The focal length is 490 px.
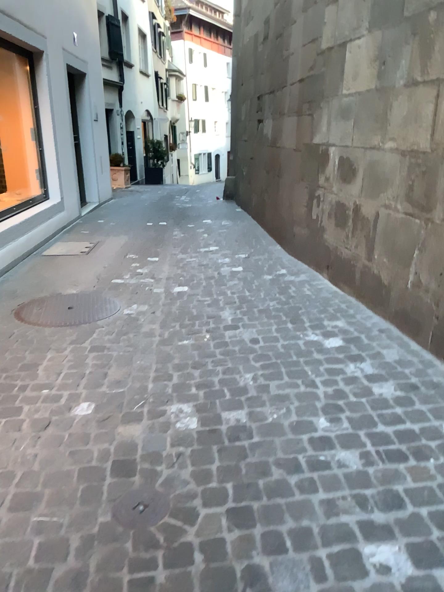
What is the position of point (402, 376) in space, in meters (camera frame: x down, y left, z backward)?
(0.42, -0.87, -2.35)

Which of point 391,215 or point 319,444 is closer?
point 319,444

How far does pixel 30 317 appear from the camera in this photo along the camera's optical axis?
3322 millimetres

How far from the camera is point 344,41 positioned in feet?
11.3

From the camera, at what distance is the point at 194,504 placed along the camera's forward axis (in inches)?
64.2

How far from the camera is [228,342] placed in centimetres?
286

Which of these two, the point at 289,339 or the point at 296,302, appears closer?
the point at 289,339

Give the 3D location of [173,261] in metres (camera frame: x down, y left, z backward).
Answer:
(-0.27, 0.45, -4.63)

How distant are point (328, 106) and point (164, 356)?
2.36 meters

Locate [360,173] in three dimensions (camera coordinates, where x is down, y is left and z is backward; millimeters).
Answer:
(-787, -947, -3326)

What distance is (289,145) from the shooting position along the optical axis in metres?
4.78

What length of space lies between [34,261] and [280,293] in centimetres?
247

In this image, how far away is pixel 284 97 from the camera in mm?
4895

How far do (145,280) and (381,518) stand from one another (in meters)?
2.92

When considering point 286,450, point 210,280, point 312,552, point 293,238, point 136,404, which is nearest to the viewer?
point 312,552

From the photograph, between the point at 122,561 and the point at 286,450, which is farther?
the point at 286,450

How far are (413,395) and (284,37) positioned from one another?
410cm

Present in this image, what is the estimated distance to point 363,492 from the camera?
165 cm

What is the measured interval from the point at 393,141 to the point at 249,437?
1.95 meters

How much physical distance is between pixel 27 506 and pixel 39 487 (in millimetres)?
90

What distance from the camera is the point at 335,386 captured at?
2318 millimetres

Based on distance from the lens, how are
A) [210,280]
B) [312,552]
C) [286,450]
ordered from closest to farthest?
[312,552] < [286,450] < [210,280]

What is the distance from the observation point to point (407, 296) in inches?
111
